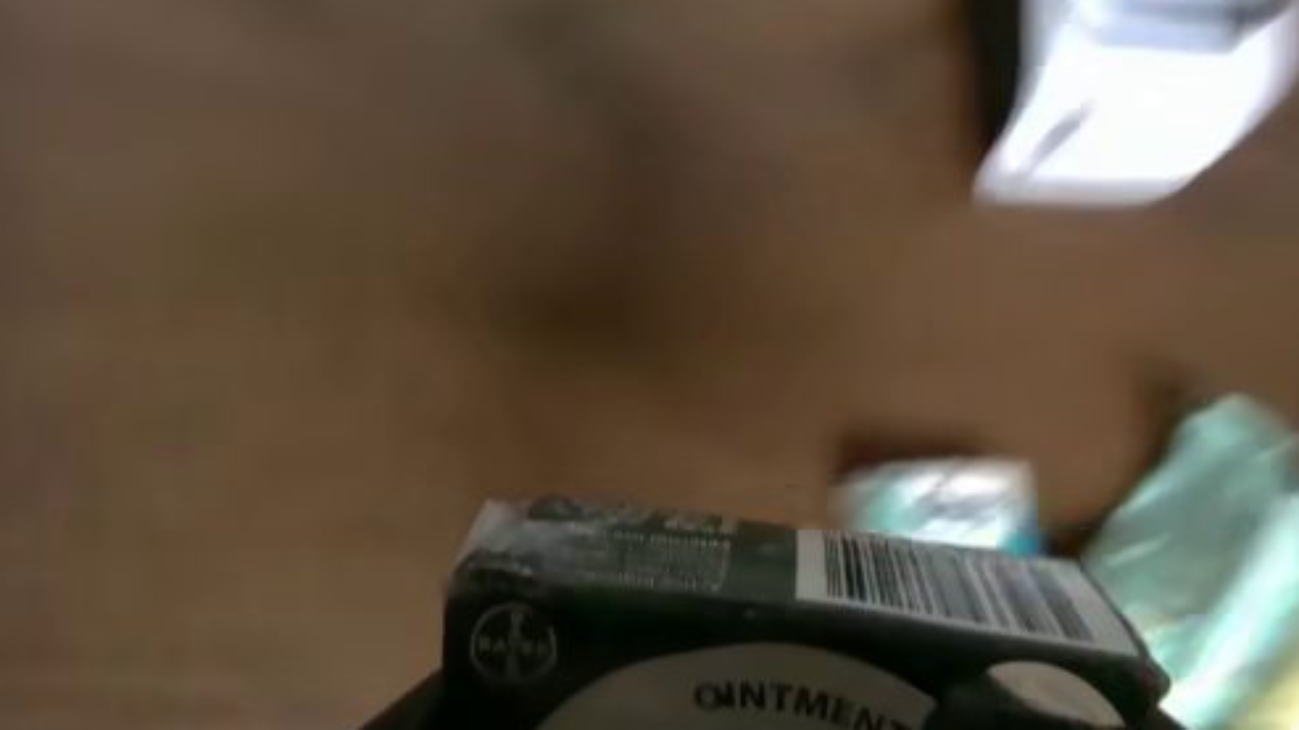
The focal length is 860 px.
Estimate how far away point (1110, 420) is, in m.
0.296
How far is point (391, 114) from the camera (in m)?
0.267
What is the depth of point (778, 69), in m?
0.299
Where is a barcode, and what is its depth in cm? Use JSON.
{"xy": [986, 589], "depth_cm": 7.7}
